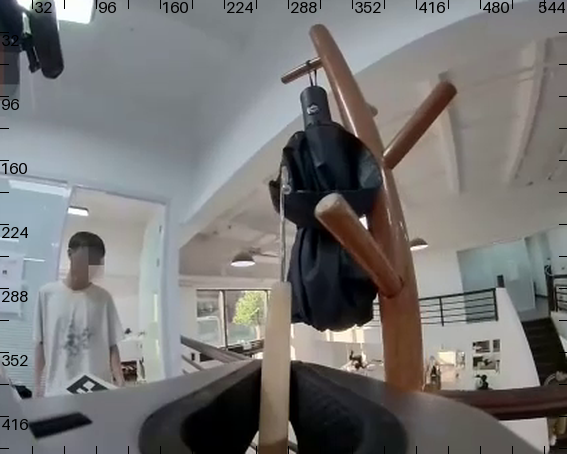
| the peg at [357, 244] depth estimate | 0.111 m |
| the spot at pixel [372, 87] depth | 0.811 m |
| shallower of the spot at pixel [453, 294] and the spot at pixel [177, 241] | the spot at pixel [177, 241] |
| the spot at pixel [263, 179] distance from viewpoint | 1.443 m |
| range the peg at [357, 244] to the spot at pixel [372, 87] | 1.017 m |
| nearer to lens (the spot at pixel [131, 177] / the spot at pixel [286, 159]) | the spot at pixel [286, 159] |
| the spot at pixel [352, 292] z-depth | 0.154 m |
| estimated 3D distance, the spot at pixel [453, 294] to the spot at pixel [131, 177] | 6.599 m |
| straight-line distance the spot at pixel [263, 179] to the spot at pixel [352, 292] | 1.361 m |
